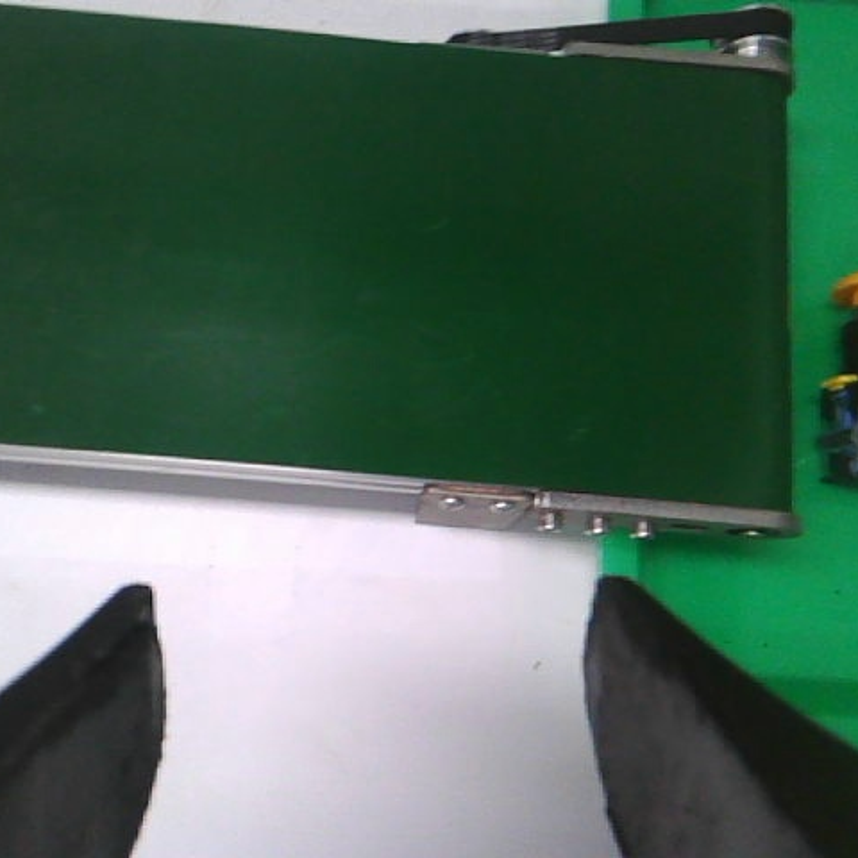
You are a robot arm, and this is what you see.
gripper tip distance to the green tray at column 839, row 612 (millimeters) = 262
